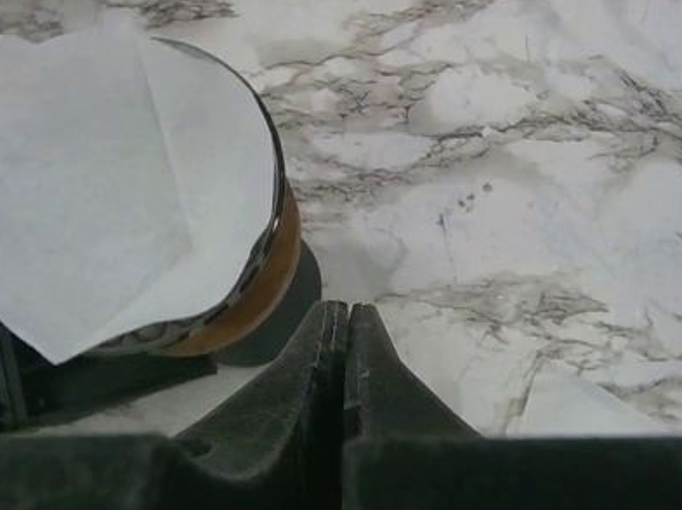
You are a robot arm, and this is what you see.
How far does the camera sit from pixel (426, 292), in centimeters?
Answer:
40.9 centimeters
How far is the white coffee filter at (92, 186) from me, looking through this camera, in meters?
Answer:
0.211 meters
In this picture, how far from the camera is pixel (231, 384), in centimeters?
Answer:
40.8 centimeters
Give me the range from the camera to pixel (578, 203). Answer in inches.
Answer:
16.2 inches
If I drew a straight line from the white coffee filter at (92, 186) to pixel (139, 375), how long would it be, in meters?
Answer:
0.120 meters
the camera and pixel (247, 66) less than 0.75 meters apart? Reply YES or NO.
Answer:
YES
